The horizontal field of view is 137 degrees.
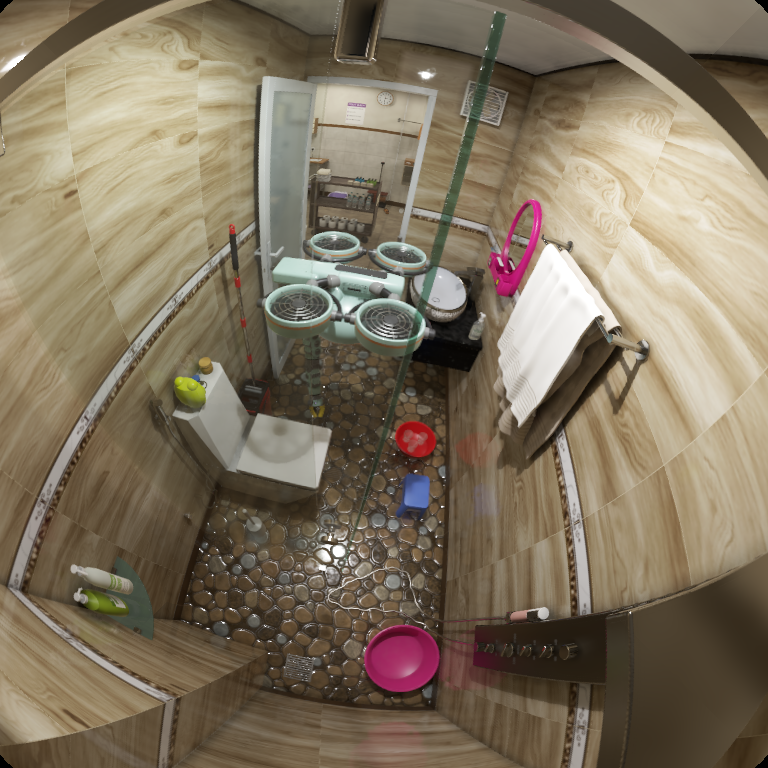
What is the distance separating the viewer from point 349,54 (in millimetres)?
136

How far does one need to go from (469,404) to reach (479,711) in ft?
5.59

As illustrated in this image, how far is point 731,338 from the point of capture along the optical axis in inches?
13.63

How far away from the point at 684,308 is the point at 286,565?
208.3 cm

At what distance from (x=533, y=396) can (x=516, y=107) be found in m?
1.94

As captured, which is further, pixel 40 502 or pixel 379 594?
pixel 379 594

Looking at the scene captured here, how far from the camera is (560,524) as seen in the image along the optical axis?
2.670ft

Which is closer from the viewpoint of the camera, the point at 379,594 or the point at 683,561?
the point at 683,561

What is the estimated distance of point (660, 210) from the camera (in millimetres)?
527

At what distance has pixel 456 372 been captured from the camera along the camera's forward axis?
8.086ft

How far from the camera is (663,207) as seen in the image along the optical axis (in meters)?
0.51

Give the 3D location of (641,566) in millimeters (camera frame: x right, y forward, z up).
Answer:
(558, 459, -396)

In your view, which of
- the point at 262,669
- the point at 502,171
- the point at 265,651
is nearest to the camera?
the point at 262,669

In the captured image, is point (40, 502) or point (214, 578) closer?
point (40, 502)

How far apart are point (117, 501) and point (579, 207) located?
6.718 feet

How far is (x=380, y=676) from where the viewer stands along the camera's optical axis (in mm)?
1235

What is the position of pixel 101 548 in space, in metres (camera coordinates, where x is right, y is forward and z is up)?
(-1.005, 0.722, -0.586)

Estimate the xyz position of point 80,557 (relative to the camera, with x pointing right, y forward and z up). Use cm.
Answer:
(-99.8, 60.6, -57.0)

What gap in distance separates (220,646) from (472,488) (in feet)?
5.02

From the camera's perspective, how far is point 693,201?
407 millimetres

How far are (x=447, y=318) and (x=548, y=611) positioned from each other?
63.51 inches

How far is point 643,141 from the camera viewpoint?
0.53 meters

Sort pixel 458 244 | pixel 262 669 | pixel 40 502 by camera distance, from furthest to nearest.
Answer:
pixel 458 244
pixel 262 669
pixel 40 502
